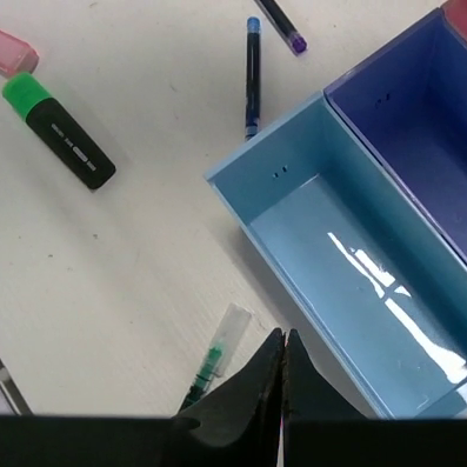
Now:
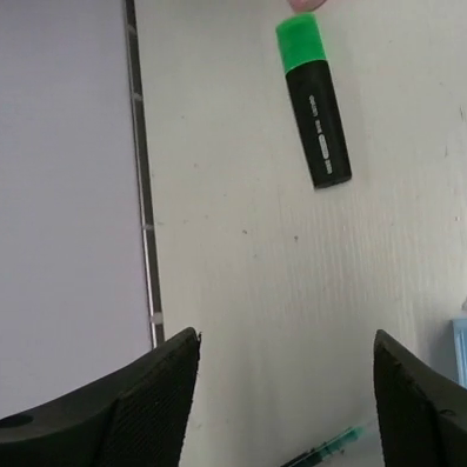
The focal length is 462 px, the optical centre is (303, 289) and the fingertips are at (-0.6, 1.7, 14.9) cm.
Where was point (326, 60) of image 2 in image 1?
[52, 97]
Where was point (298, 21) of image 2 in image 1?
[15, 81]
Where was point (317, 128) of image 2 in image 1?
[68, 144]
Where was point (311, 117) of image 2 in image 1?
[60, 138]
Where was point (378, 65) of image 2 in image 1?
[96, 86]
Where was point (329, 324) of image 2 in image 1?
[156, 283]
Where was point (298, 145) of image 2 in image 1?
[62, 168]
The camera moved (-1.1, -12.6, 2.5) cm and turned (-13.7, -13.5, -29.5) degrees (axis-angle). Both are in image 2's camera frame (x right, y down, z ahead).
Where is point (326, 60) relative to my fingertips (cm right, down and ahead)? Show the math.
Match in image 1: (52, 97)
Lens distortion: small
Corrected for the turn = (52, 97) rotated by (13.7, 13.5, 29.5) degrees = (309, -111)
Parallax in y = -111 - 60 = -171 px
Pixels from centre = -111 - 289 = -400 px
Depth = (focal length × move down - pixels from centre × move ahead) / parallax = (462 × (-12.6) - (-400) × 2.5) / (-171) = (-5821.2 - (-1000)) / (-171) = -4821.2 / (-171) = 28.2 cm
Right of the camera = (x - centre x) × depth / focal length = (326 - 303) × 28.2 / 462 = 1.4 cm
Down from the camera = (y - centre y) × depth / focal length = (60 - 289) × 28.2 / 462 = -14.0 cm
From the fingertips = (right, down, depth) - fingertips = (1.4, -14.0, 28.2) - (-0.6, 1.7, 14.9) = (2.0, -15.7, 13.3) cm
Between the fingers? no
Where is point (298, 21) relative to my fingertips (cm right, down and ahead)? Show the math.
Match in image 1: (15, 81)
Lens distortion: small
Corrected for the turn = (15, 81) rotated by (13.7, 13.5, 29.5) degrees = (283, -145)
Parallax in y = -145 - 21 = -166 px
Pixels from centre = -145 - 289 = -434 px
Depth = (focal length × move down - pixels from centre × move ahead) / parallax = (462 × (-12.6) - (-434) × 2.5) / (-166) = (-5821.2 - (-1085)) / (-166) = -4736.2 / (-166) = 28.5 cm
Right of the camera = (x - centre x) × depth / focal length = (298 - 303) × 28.5 / 462 = -0.3 cm
Down from the camera = (y - centre y) × depth / focal length = (21 - 289) × 28.5 / 462 = -16.5 cm
From the fingertips = (right, down, depth) - fingertips = (-0.3, -16.5, 28.5) - (-0.6, 1.7, 14.9) = (0.3, -18.2, 13.6) cm
Between the fingers? no
